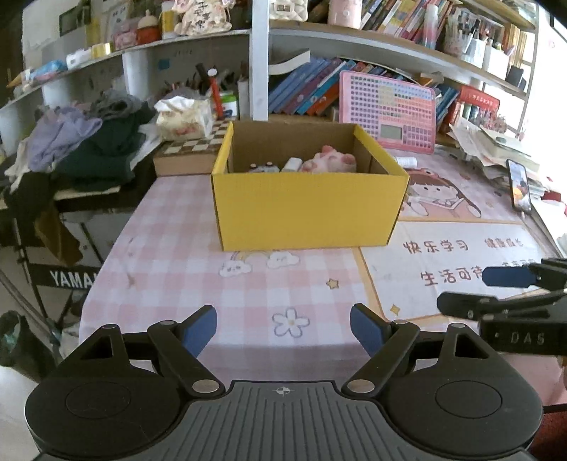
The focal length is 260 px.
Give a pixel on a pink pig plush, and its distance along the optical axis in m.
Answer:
(330, 161), 0.423 m

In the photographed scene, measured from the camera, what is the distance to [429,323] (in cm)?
27.8

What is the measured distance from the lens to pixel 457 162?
68.2 cm

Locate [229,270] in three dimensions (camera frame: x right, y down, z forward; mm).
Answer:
(-70, 32, 333)

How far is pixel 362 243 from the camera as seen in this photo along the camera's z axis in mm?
368

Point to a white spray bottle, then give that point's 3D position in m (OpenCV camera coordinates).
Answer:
(406, 161), at (0.291, -0.198, 0.564)

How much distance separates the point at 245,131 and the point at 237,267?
25.8 cm

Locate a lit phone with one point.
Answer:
(519,190)

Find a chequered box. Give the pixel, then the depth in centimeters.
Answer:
[188,153], 49.4 centimeters

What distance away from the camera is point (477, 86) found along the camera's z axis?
77.6cm

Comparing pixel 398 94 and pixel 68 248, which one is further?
pixel 398 94

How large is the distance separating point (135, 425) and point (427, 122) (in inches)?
34.70

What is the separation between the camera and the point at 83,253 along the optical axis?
100.0 cm

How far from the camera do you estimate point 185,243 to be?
1.202ft

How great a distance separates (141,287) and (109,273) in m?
0.064

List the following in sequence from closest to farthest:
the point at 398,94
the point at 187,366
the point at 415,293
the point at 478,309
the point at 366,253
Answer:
the point at 187,366 → the point at 478,309 → the point at 415,293 → the point at 366,253 → the point at 398,94

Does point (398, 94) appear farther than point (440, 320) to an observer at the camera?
Yes

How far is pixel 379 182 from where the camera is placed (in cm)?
29.9

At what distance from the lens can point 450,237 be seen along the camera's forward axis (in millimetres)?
402

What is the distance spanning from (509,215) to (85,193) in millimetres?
996

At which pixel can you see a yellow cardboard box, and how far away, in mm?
[308,209], 318 mm

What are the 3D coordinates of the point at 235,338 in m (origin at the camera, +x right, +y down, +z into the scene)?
(-0.051, 0.098, 0.264)

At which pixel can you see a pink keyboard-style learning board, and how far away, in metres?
[388, 110], 0.651 metres
